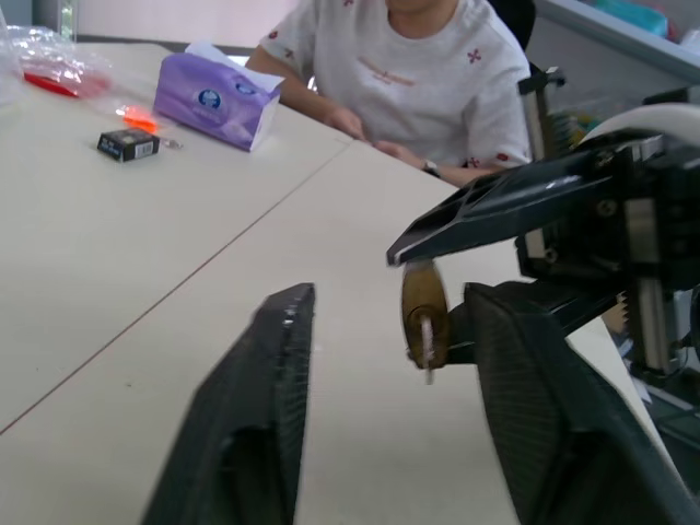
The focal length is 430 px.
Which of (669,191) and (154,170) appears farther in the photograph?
(154,170)

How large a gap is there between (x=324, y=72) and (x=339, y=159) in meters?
0.425

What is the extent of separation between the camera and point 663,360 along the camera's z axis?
12.5cm

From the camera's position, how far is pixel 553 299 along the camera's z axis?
0.139 m

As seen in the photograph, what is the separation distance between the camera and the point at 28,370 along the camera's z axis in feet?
0.645

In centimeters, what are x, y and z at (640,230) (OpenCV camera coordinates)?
(8.0, -1.0, 11.9)

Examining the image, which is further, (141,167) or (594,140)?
(141,167)

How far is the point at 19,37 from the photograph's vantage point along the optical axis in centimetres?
48.2

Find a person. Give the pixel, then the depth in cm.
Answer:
[410, 78], 87.3 cm

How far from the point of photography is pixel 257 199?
41.6cm

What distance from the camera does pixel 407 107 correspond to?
2.905ft

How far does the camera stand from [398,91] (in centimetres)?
88.2

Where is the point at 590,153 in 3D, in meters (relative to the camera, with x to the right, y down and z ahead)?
(0.069, -0.032, 0.123)

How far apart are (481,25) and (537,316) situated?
92.3cm

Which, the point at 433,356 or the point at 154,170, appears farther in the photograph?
the point at 154,170

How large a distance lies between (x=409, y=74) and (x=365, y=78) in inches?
3.55

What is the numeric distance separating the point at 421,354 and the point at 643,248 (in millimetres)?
71

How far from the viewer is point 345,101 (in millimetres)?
930
